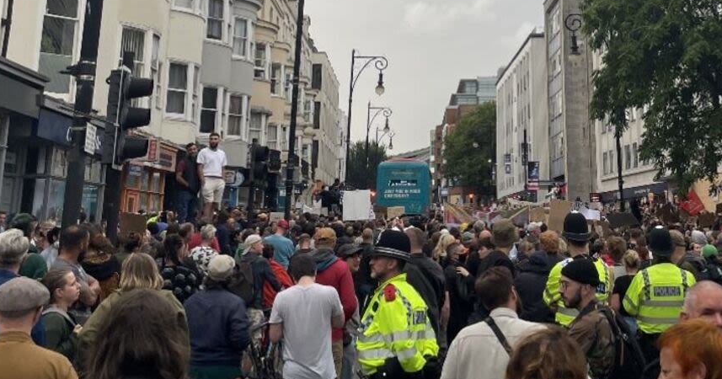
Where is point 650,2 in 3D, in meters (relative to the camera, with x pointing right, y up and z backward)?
(11.13, 7.16, -26.01)

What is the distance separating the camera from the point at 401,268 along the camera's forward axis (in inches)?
201

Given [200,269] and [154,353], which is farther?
[200,269]

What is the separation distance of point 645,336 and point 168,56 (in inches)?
759

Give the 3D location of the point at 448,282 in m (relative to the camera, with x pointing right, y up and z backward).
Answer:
(1.10, -1.18, -8.38)

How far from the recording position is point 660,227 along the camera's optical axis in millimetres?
6692

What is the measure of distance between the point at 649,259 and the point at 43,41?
1495 centimetres

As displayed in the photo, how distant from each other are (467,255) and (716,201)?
34.1 m

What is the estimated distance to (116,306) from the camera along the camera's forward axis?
2.48m

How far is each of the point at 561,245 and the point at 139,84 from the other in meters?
5.68

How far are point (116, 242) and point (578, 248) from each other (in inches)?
214

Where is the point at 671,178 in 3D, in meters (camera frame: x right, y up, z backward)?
(14.83, 0.49, -32.11)

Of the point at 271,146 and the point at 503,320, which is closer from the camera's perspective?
the point at 503,320

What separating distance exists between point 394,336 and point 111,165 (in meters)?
4.72

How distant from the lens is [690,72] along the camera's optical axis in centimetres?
2636

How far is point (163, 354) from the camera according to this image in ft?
7.70

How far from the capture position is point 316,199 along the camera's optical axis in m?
32.9

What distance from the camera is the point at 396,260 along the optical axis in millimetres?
5050

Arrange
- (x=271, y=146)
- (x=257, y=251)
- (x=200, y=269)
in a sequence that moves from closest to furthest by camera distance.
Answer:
(x=200, y=269) < (x=257, y=251) < (x=271, y=146)

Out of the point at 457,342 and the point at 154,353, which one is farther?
the point at 457,342

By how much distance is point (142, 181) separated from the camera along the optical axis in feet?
73.3

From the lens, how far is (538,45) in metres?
71.0

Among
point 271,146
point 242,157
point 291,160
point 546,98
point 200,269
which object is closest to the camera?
point 200,269
